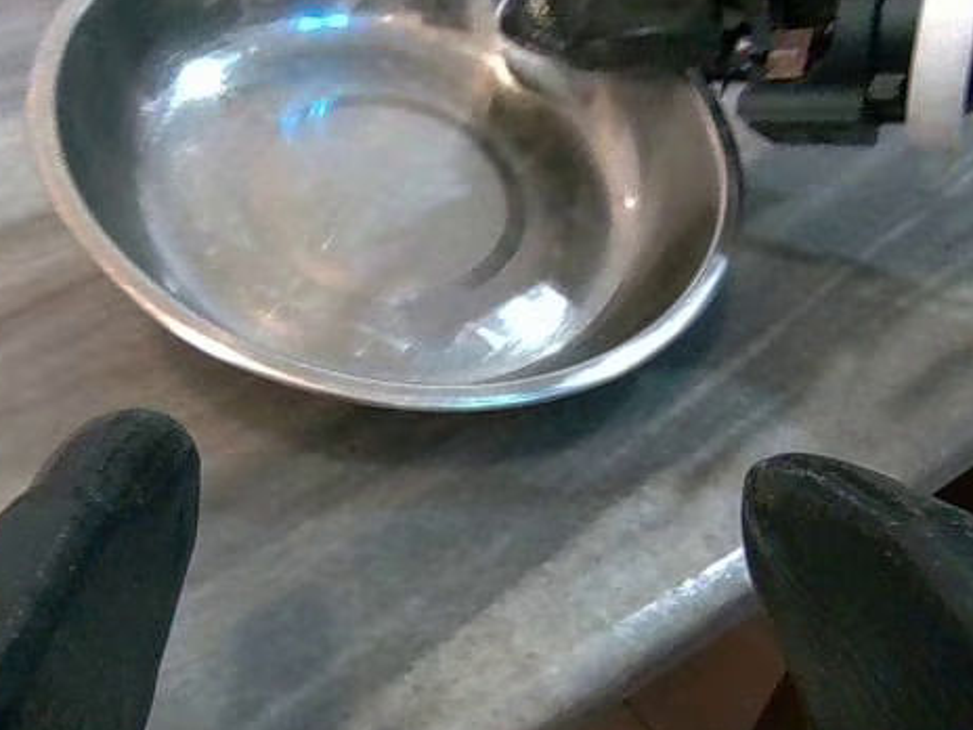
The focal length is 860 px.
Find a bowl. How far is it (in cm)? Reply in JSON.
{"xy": [374, 204], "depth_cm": 23.0}
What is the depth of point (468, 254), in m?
0.221
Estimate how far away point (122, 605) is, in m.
0.076
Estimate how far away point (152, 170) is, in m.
0.217
